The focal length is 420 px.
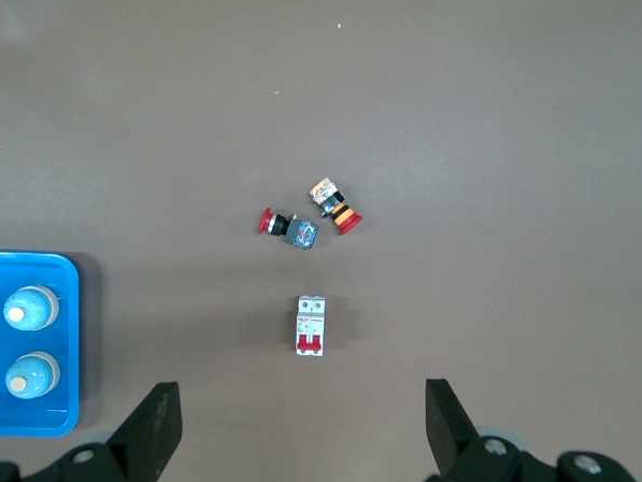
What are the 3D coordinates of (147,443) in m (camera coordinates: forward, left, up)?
(0.124, 0.051, -0.060)

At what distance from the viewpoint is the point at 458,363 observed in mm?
608

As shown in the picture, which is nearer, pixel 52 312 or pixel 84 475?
pixel 84 475

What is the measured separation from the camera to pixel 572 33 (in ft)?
1.866

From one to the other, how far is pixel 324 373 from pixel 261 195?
27.7cm

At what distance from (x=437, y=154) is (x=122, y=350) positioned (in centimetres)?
54.1

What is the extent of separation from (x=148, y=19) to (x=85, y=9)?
9.0cm

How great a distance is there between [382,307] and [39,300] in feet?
1.576

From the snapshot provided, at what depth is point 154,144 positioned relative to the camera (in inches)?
23.45

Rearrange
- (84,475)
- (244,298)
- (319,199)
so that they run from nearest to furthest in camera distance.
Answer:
1. (84,475)
2. (319,199)
3. (244,298)

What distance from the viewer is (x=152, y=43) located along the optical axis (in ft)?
1.919

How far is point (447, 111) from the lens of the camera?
581mm

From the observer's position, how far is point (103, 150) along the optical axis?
1.963 ft

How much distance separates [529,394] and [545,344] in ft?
0.256

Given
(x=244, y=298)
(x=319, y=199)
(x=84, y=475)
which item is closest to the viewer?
(x=84, y=475)

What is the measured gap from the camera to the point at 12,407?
2.056 ft

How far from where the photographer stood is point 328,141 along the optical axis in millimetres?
589

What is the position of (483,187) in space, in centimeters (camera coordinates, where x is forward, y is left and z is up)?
(58.8, -23.2, 7.6)

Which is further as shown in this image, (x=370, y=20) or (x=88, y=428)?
(x=88, y=428)

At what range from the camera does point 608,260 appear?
591 mm

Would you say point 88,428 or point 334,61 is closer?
point 334,61

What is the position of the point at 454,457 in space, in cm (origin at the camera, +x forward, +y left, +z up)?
(11.4, -3.7, -6.0)

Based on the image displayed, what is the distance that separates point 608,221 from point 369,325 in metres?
0.377
